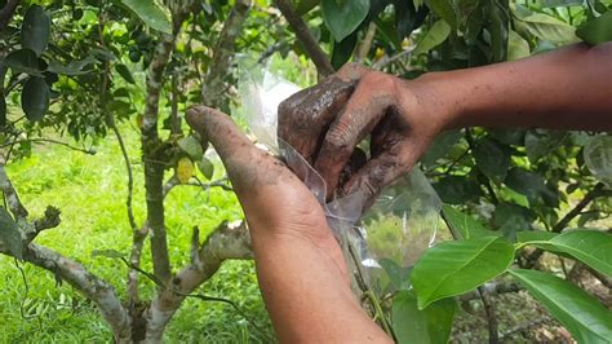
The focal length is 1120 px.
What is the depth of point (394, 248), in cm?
124.2
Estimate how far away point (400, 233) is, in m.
1.254
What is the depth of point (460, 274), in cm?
91.3
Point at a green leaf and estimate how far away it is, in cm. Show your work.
Position in the image: (459, 267)
Endpoints: (412, 285), (511, 246)
Apparent size = sqrt((511 - 412)^2 + (285 - 246)^2) = 106 px
Real size: about 8.8 cm
Depth = focal length * real size / apparent size = 1120 * 8.8 / 106 = 93.0 cm
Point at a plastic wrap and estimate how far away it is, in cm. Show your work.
Position in the image: (368, 229)
Endpoints: (239, 87), (417, 255)
Apparent size = sqrt((417 - 239)^2 + (255 - 87)^2) = 245 px
Real size: about 27.3 cm
Depth = focal length * real size / apparent size = 1120 * 27.3 / 245 = 124.8 cm
